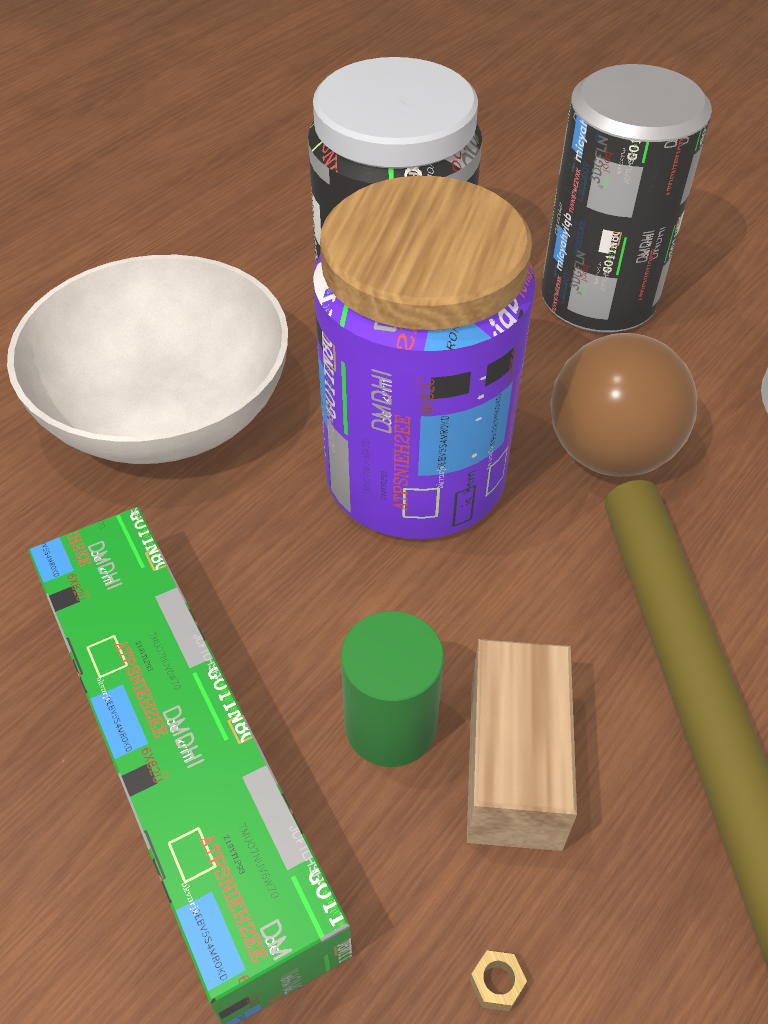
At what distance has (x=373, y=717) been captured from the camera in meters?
0.35

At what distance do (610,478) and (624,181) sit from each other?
0.14 metres

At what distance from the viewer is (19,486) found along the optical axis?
0.47m

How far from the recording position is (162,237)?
1.957ft

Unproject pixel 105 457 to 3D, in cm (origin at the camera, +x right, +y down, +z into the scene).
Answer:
(-12.6, -2.5, 44.7)

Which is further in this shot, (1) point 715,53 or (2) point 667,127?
(1) point 715,53

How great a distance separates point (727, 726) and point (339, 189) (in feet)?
0.94

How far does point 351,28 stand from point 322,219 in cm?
36.6

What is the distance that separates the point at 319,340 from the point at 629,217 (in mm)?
185

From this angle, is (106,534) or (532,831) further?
(106,534)

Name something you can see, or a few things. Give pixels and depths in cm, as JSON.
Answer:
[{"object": "box", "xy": [192, 771], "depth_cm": 34.2}, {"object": "block", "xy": [521, 746], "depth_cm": 34.9}]

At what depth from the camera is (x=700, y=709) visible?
14.75 inches

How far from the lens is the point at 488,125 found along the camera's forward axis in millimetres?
677

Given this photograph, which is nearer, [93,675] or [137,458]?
[93,675]

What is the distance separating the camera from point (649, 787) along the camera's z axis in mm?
379

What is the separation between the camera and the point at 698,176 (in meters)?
0.64

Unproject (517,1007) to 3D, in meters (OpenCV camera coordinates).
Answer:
(0.045, 0.166, 0.330)

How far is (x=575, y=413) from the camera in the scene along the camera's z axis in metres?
0.44
